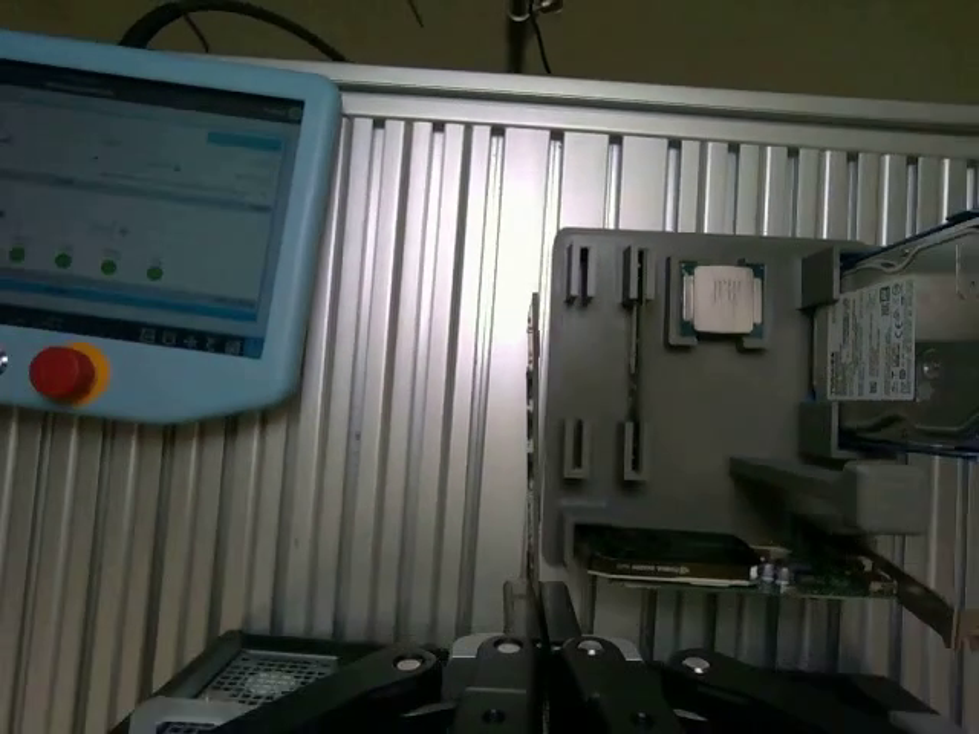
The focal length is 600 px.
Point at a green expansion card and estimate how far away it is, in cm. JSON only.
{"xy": [710, 561], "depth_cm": 30.9}
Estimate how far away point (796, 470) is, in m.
0.30
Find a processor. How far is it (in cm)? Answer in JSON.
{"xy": [724, 298], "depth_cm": 37.5}
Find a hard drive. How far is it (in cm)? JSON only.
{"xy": [897, 350], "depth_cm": 29.8}
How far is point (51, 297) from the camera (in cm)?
36.2
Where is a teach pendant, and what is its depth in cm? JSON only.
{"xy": [146, 228], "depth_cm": 36.8}
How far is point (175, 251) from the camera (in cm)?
36.6
